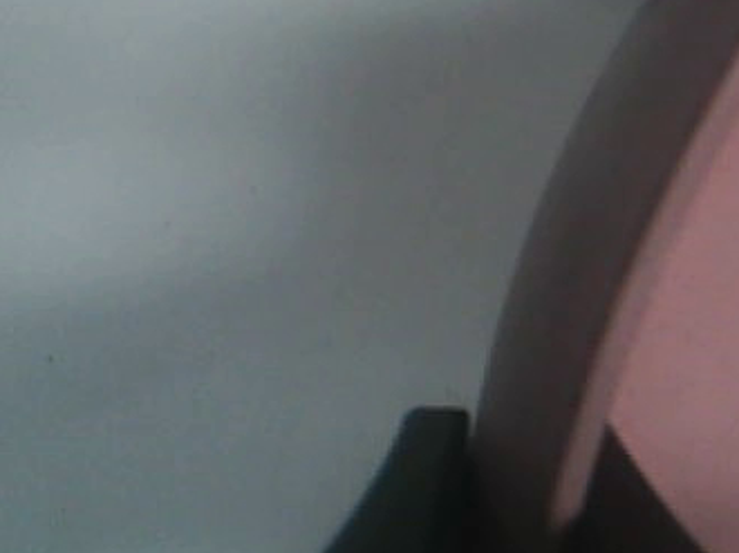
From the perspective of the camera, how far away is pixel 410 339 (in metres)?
0.25

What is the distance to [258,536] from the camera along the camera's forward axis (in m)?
0.25

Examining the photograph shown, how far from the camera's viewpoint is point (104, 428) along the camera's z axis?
0.22 m

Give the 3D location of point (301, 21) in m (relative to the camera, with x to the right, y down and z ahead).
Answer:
(-0.013, -0.049, 0.216)

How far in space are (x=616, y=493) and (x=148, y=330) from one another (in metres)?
0.14

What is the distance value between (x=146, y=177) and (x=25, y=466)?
5.7cm

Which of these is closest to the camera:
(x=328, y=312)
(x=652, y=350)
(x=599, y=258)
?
(x=599, y=258)

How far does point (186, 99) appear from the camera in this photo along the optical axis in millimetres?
210

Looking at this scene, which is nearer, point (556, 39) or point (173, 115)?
point (173, 115)

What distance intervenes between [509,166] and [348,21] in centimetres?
5.4

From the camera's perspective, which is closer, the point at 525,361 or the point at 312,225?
the point at 525,361

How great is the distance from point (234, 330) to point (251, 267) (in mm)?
13

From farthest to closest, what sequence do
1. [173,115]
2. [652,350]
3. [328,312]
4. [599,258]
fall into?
[328,312] > [173,115] > [652,350] > [599,258]

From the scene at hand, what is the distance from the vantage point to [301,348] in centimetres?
24.0

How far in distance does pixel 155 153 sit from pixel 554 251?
0.14 meters

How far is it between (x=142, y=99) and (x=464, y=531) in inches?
5.11

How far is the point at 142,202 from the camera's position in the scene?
21.2 cm

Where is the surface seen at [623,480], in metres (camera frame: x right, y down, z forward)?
(0.022, 0.018, 0.097)

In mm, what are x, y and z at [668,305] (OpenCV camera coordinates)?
(29, 3, 108)

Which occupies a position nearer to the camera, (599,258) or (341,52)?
(599,258)

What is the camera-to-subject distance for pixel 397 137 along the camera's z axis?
235 millimetres

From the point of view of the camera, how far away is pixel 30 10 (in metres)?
0.19

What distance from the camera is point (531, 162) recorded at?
0.26m
